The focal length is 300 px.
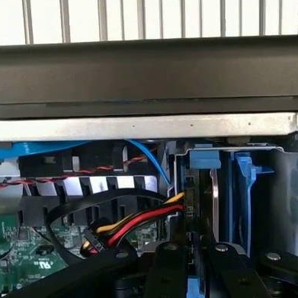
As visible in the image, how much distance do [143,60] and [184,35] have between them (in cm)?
18.4

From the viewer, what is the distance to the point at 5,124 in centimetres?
15.5

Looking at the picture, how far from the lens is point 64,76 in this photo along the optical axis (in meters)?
0.147

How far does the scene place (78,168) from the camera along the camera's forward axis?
0.218 m

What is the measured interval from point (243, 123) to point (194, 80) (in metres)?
0.031

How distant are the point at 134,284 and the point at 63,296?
0.079 ft

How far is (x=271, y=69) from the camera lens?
0.454 feet

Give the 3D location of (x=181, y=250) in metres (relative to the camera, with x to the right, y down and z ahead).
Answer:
(0.011, 0.036, 0.106)

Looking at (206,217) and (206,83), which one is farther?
(206,217)

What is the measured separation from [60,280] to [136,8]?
11.23 inches

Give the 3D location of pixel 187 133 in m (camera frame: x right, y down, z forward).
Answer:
(0.019, -0.008, 0.146)

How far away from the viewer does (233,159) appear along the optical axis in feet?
0.621

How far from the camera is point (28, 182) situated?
0.208 meters

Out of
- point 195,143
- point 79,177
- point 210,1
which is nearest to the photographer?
point 195,143

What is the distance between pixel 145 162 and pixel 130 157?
0.035ft

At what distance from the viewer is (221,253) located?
103 millimetres

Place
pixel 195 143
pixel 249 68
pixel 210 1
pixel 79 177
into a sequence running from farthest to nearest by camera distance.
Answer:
pixel 210 1 > pixel 79 177 > pixel 195 143 > pixel 249 68

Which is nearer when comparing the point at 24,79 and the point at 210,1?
the point at 24,79

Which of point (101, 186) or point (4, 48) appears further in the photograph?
point (101, 186)

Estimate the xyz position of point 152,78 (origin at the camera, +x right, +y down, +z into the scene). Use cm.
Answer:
(0.2, -3.4, 14.3)

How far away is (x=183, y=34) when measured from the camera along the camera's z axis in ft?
1.005

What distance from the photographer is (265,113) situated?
0.466 ft

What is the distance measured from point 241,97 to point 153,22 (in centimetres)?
20.1
